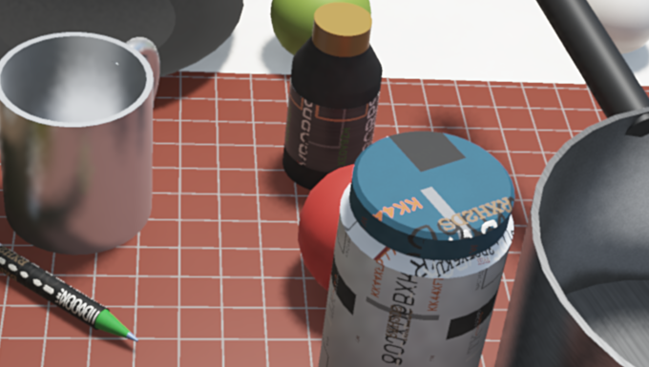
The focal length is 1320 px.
depth at the ball at x=625, y=6 (m) = 0.806
distance from camera to the bottle at x=331, y=95 (m) = 0.673
distance from camera to the spot at pixel x=83, y=107 (m) = 0.692
the mug at x=82, y=162 z distance from camera (m) = 0.623
